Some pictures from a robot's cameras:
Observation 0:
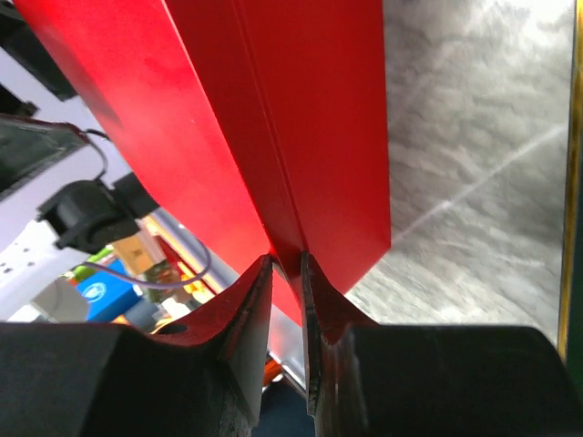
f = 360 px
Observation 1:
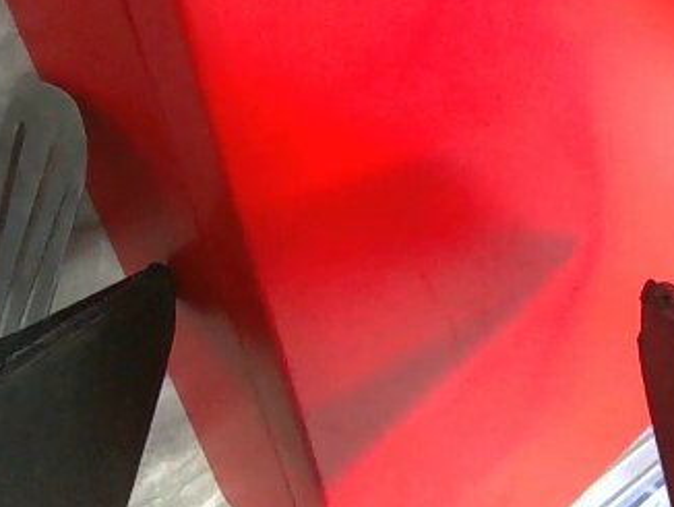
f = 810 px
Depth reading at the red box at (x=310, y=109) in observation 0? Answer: 11.4 cm
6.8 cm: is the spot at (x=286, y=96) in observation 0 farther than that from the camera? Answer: Yes
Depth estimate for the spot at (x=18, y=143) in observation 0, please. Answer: 19.0 cm
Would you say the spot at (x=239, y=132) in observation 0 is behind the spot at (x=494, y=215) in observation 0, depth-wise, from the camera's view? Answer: No
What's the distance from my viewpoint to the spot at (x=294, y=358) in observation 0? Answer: 64.0 cm
